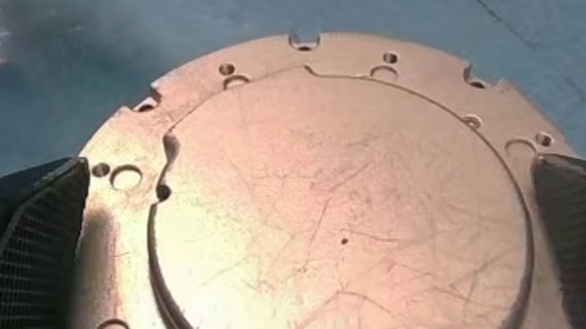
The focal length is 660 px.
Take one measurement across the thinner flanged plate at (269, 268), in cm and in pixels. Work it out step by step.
True span ≈ 6.7 cm
Opposite edges: (79, 268), (550, 270)
Span in pixels = √((550 - 79)² + (270 - 268)²) = 471 px
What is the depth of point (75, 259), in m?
0.098
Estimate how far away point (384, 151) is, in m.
0.101
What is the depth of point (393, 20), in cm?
19.8
